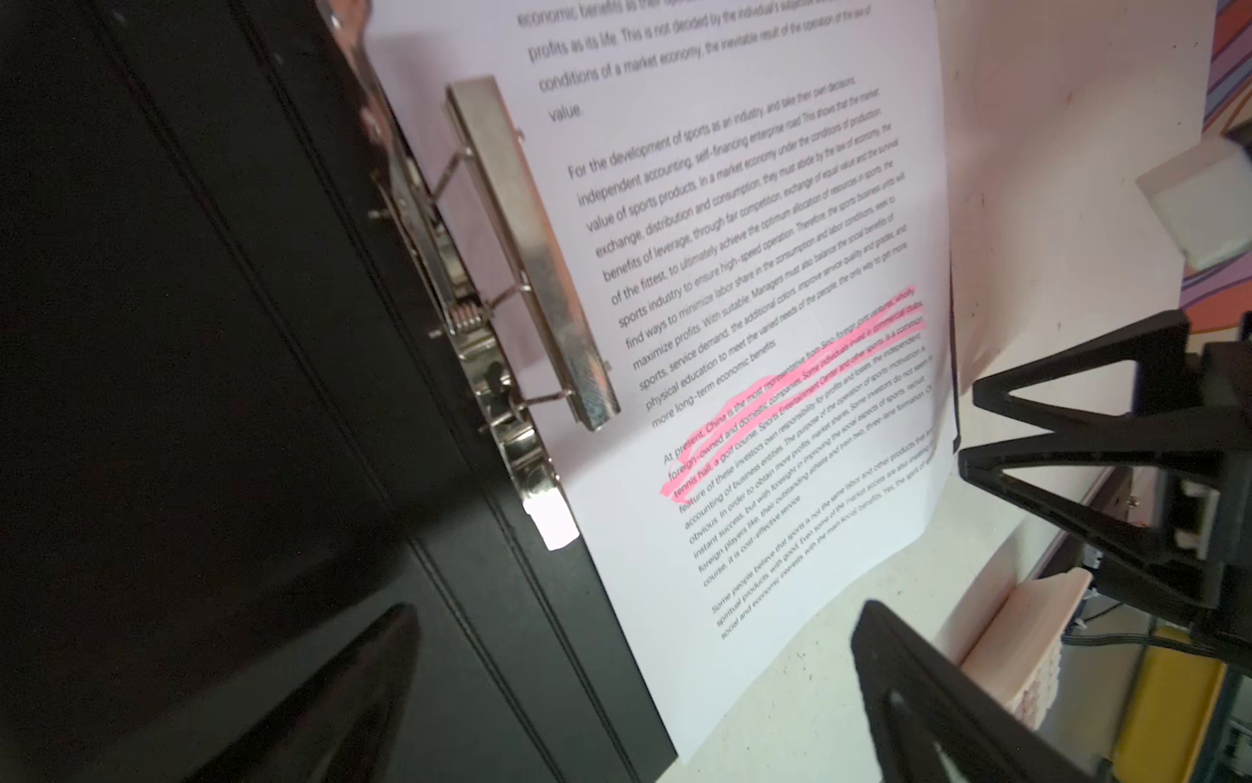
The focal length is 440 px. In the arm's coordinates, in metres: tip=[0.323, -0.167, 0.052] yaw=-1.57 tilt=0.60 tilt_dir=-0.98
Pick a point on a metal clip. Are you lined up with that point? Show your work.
Metal clip: pixel (529, 250)
Where the gripper would land if lowered vertically: (554, 550)
Error right in the picture: about -0.014 m
Error up in the picture: about 0.076 m
Picture right, in the arm's axes = (cos(yaw), sin(yaw)) = (cos(-1.57), sin(-1.57)) = (0.001, -1.000)
Picture up, in the arm's axes = (-sin(yaw), cos(yaw)) = (1.000, 0.001)
Move = error right * picture right + error up * picture up = -0.014 * (0.001, -1.000) + 0.076 * (1.000, 0.001) = (0.076, 0.014) m
New position = tip + move = (0.323, -0.167) + (0.076, 0.014) = (0.399, -0.153) m
Distance to move = sqrt(0.076^2 + 0.014^2) = 0.077 m
Lined up (within 0.02 m)? 0.077 >= 0.02, so no
